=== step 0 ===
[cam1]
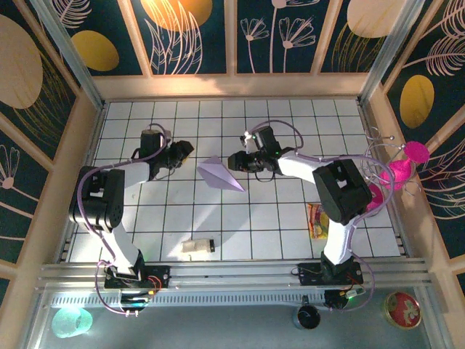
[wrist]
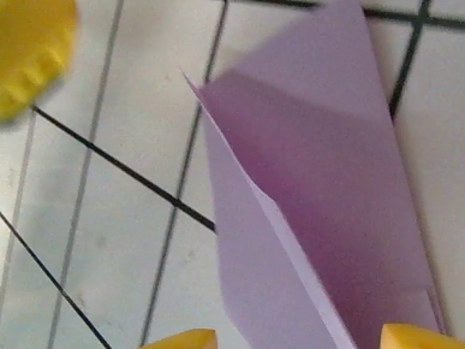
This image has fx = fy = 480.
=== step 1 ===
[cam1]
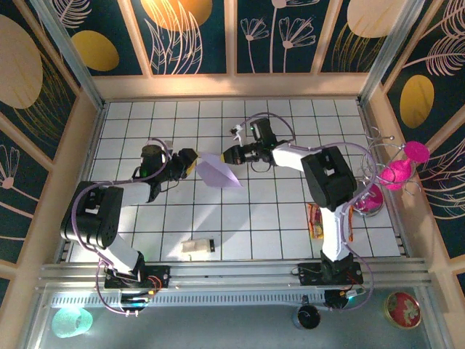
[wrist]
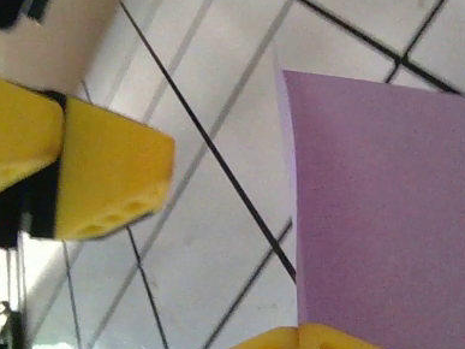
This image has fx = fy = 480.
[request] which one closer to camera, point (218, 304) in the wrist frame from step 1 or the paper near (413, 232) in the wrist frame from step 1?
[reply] The paper near (413, 232) in the wrist frame from step 1.
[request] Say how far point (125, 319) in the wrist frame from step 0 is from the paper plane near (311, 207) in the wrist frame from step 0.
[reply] Approx. 14.4 centimetres.
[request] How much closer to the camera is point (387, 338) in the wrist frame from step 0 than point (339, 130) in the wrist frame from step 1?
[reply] 5.7 centimetres.
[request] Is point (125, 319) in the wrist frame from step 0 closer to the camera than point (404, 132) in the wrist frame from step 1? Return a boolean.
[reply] False
